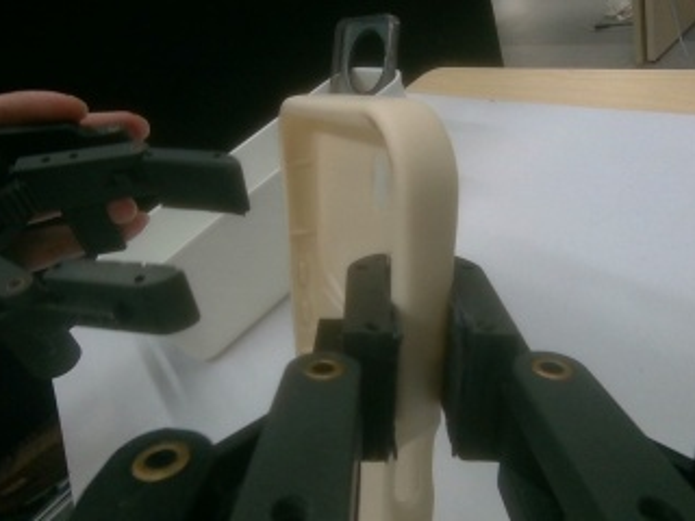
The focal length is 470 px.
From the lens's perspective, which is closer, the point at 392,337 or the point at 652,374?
the point at 392,337

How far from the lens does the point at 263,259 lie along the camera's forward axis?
36.2 centimetres

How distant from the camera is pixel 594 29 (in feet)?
6.41

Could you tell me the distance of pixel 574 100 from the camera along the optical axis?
45.3 centimetres

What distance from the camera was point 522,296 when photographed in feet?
0.95

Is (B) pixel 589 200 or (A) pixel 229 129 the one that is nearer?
(B) pixel 589 200

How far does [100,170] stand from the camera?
191 millimetres

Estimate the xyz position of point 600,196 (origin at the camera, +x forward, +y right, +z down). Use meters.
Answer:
(0.319, 0.175, -0.044)

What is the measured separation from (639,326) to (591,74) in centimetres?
33.9

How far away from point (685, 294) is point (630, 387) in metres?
0.06

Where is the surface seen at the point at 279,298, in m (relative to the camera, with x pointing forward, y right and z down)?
(0.382, -0.054, 0.030)

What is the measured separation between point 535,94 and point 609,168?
193mm

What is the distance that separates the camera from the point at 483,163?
404 mm

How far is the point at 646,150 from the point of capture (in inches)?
12.97

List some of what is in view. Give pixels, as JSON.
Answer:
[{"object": "cream wall", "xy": [374, 218]}]

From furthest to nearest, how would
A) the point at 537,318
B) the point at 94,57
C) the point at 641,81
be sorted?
the point at 94,57
the point at 641,81
the point at 537,318

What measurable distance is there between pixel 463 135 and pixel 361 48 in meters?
0.12

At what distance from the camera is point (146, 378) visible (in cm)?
39.5
